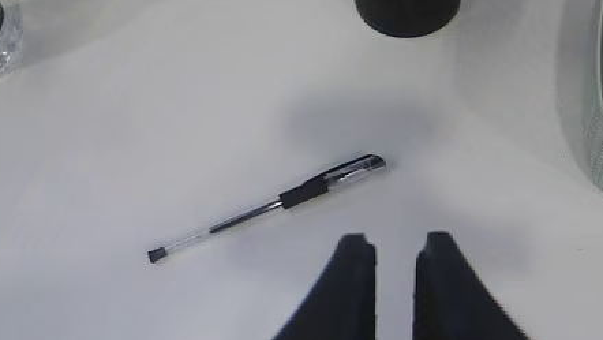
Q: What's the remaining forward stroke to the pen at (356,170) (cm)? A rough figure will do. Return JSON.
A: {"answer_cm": 27}
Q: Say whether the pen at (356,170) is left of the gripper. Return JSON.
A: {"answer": true}
